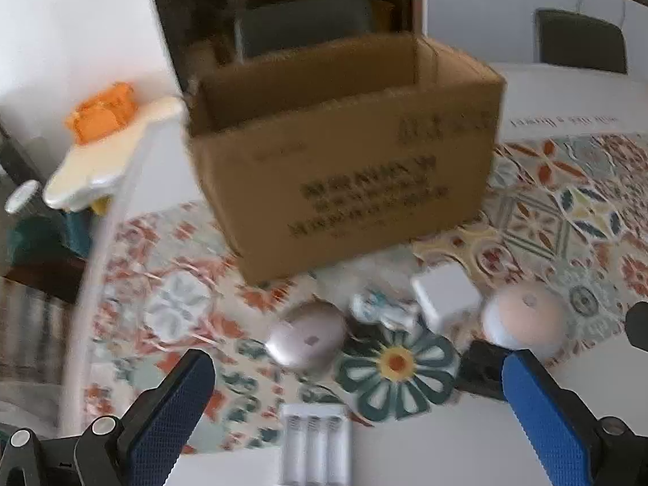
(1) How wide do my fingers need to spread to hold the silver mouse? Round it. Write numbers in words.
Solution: Five centimetres.
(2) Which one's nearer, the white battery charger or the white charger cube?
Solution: The white battery charger.
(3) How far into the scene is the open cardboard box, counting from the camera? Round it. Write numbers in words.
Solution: Twenty-three centimetres.
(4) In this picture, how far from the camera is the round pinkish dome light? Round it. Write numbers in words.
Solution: Twenty-three centimetres.
